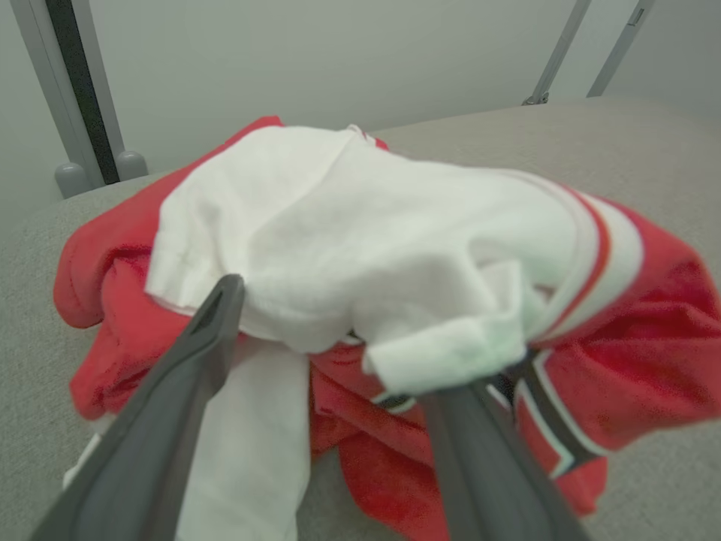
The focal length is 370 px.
Give me the depth of the spot at (378, 255).
[a] 0.048 m
[b] 0.014 m
[c] 0.026 m
[d] 0.088 m
Answer:
[d] 0.088 m
Less than 0.6 m between the lens and the spot at (158, 68)?
[a] No
[b] Yes
Answer:
[b] Yes
Quick sanity check: the spot at (645, 469) more than 0.08 m out from the camera?
[a] No
[b] Yes
Answer:
[b] Yes
Tell me the distance between the camera and the spot at (684, 181).
[a] 0.214 m
[b] 0.399 m
[c] 0.744 m
Answer:
[b] 0.399 m
The spot at (318, 365) or the spot at (207, 324), farther from camera?
[a] the spot at (318, 365)
[b] the spot at (207, 324)
Answer:
[a] the spot at (318, 365)
What's the range from the camera to the spot at (265, 92)?
[a] 0.209 m
[b] 0.342 m
[c] 0.922 m
[d] 0.562 m
Answer:
[d] 0.562 m
